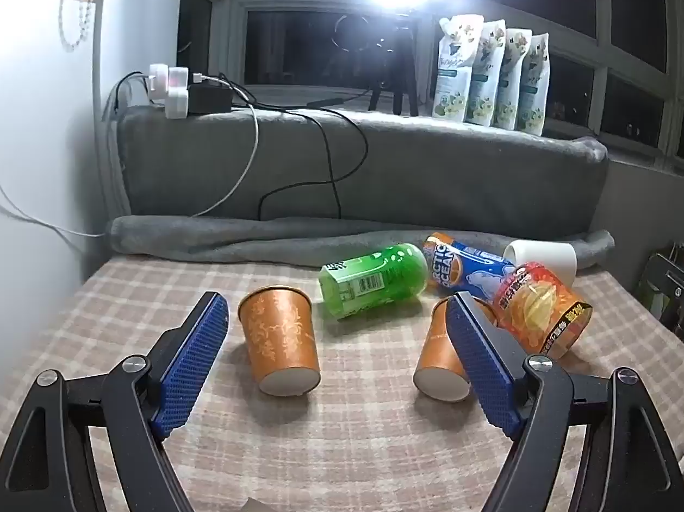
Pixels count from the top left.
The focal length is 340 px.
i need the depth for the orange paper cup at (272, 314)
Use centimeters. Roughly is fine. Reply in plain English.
Approximately 27 cm.
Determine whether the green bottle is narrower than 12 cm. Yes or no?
yes
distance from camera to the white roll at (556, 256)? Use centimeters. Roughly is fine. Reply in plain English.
It's 37 cm away.
